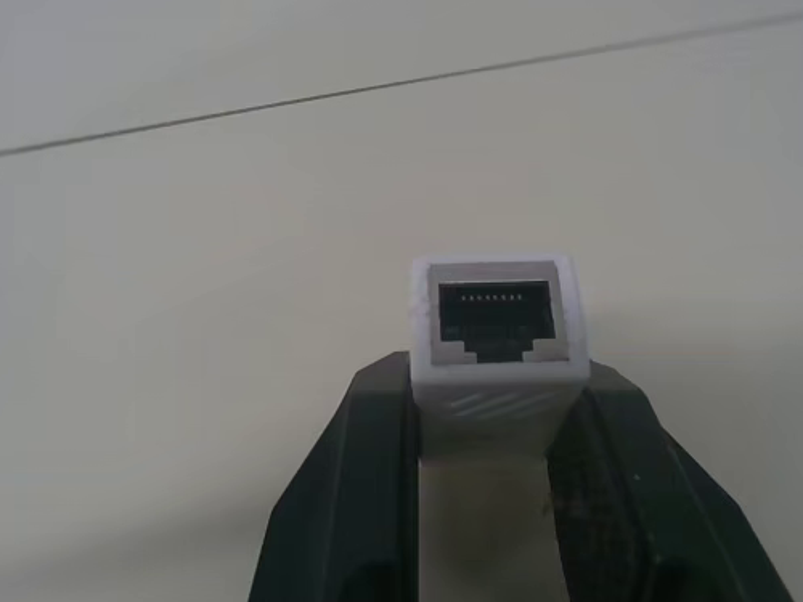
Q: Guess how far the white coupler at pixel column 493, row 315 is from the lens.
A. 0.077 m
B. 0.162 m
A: A.
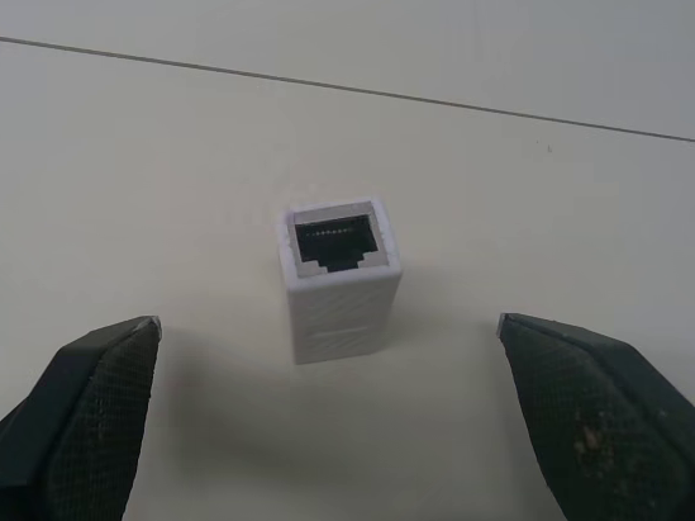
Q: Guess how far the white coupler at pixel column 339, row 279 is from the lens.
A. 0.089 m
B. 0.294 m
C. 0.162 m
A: A.
